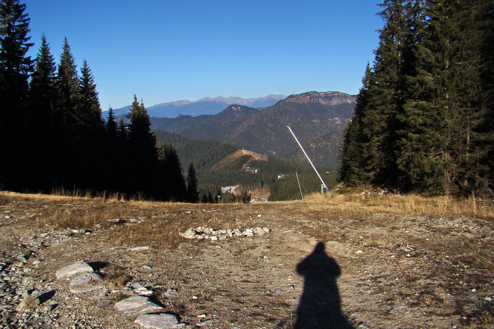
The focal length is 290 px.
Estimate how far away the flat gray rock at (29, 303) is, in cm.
411.7
